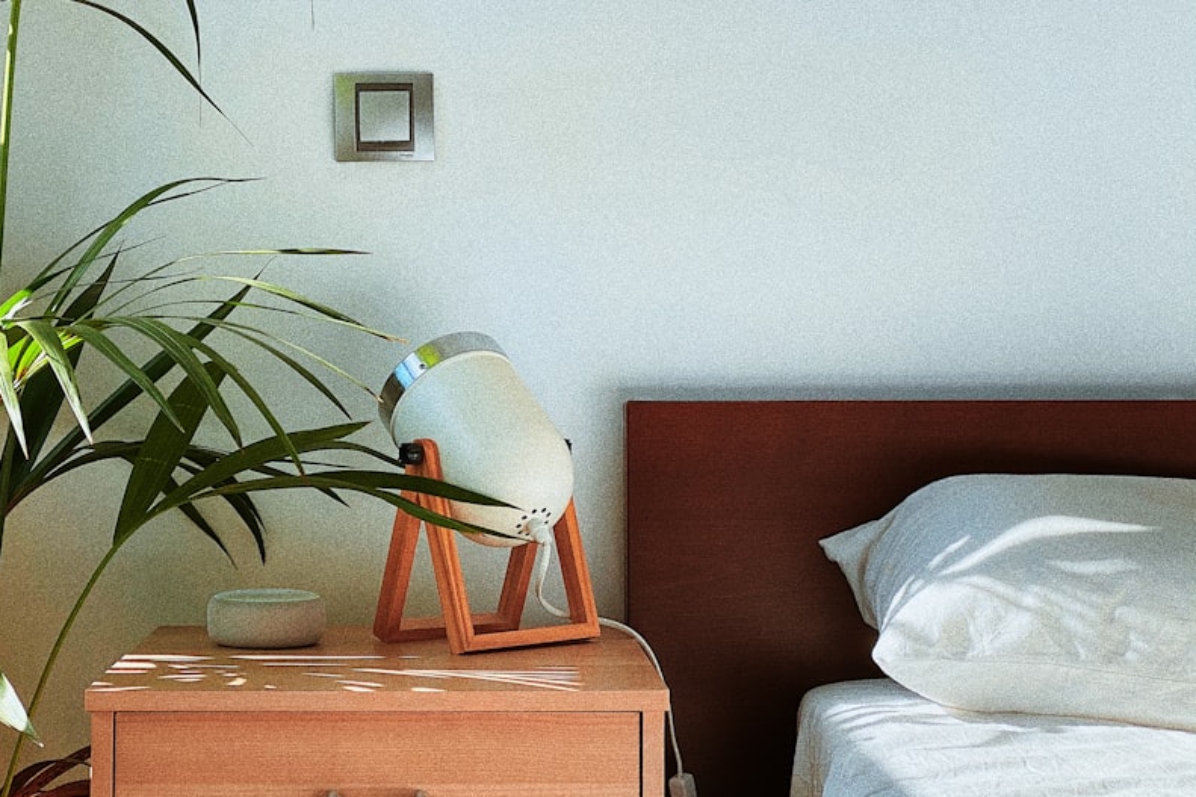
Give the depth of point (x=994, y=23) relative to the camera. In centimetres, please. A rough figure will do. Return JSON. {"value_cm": 181}
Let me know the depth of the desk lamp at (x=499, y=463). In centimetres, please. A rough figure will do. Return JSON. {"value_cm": 158}
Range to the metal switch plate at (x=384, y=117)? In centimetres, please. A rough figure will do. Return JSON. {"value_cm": 180}
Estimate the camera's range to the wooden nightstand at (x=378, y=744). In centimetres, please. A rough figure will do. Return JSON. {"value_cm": 149}
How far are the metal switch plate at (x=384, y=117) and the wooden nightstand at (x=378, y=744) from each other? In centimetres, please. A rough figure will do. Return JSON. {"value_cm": 59}
